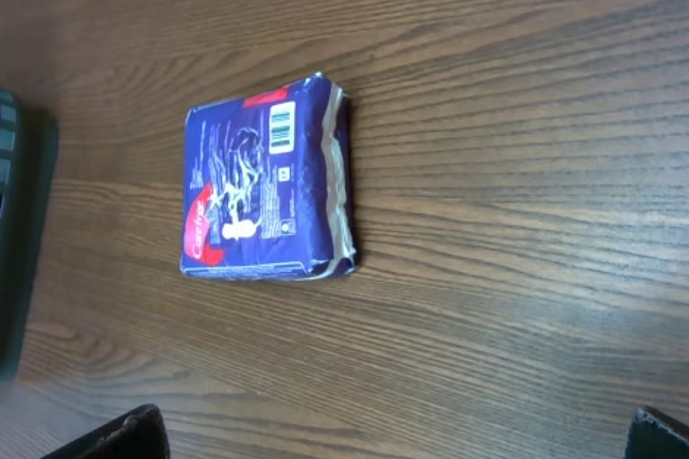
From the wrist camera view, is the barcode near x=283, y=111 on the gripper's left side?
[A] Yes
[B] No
A
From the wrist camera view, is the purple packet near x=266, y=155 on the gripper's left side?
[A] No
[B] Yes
B
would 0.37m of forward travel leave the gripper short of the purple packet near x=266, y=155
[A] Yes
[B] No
B
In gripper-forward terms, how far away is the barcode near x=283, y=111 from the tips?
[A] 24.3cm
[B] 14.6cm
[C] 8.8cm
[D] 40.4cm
A
